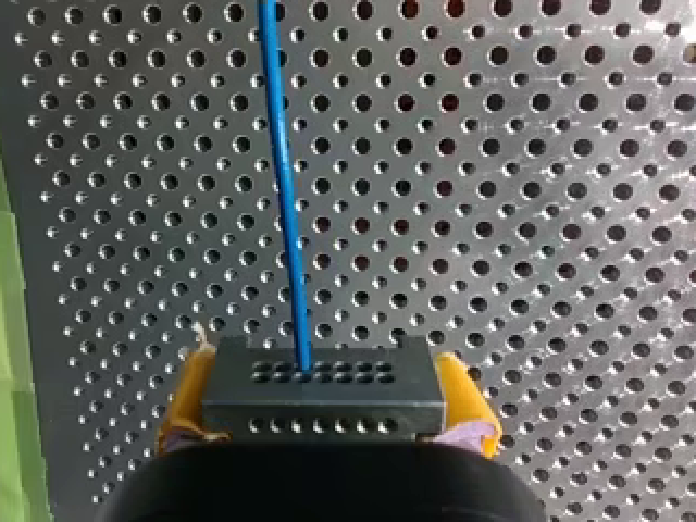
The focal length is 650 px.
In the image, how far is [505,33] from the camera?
296mm

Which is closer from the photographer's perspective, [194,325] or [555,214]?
[555,214]

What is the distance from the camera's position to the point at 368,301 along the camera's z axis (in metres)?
0.346

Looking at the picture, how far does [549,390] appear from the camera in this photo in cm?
35.1

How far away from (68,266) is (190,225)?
79 mm

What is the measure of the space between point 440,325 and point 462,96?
0.380ft

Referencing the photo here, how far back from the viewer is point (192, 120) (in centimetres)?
32.5

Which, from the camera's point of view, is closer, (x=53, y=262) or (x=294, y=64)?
(x=294, y=64)

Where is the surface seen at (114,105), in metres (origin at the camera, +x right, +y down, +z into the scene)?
(-0.118, -0.078, 0.327)

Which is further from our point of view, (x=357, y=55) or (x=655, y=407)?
(x=655, y=407)

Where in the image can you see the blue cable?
(286,196)

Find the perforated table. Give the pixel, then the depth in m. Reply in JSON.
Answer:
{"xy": [555, 164], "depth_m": 0.314}

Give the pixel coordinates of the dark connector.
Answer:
[322,381]

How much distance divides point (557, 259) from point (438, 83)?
0.103 metres

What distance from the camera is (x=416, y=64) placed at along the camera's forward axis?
30.4 cm

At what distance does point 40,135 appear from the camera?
33.8 cm

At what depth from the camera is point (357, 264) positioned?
0.344 metres

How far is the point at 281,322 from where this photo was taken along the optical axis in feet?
1.170

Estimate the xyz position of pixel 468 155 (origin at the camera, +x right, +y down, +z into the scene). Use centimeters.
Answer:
(5.7, -5.0, 31.5)

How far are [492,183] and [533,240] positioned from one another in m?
0.034
